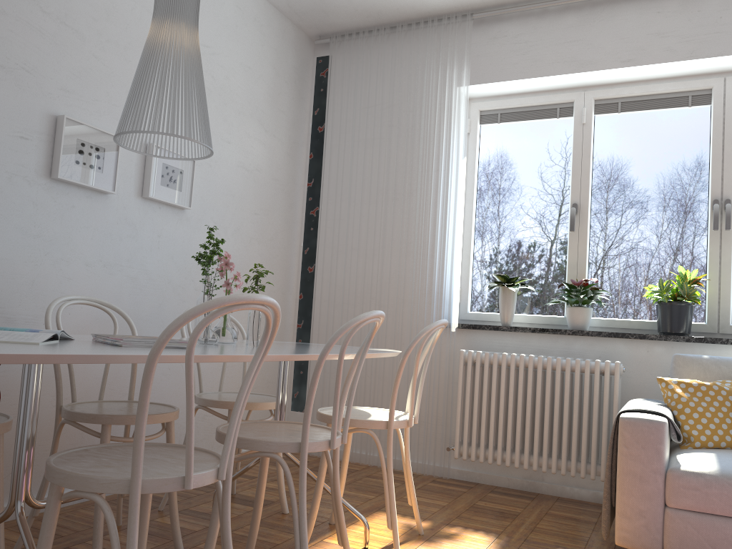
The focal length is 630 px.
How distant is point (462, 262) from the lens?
4173 mm

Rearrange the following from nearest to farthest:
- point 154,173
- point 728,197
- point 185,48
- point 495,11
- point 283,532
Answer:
point 185,48
point 283,532
point 154,173
point 728,197
point 495,11

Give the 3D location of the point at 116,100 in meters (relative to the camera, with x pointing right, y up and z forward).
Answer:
(-1.18, 0.87, 2.99)

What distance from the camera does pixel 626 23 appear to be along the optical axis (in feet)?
11.9

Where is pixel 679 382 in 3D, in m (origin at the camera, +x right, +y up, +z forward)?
(1.38, -0.43, 2.80)

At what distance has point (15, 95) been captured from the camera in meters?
2.54

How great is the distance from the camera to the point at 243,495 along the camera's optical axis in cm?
315

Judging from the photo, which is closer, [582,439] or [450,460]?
[582,439]

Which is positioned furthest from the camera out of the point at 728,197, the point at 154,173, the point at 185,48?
the point at 728,197

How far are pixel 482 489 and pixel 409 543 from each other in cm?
113

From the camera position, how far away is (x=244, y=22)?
3.84 meters

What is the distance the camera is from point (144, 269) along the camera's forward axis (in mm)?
3180

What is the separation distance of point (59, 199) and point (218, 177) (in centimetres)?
107

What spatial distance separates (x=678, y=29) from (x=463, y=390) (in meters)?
2.35

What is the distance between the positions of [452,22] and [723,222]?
2008mm

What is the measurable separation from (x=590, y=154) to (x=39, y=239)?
3.05 metres

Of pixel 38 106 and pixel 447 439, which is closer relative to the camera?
pixel 38 106

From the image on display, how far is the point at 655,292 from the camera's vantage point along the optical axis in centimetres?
347

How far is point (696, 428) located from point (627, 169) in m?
1.74

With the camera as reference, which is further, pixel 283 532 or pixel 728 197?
pixel 728 197

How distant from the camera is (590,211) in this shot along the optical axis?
387 centimetres

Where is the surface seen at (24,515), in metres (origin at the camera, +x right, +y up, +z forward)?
(-0.84, -0.56, 1.55)

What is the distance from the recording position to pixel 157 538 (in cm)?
246
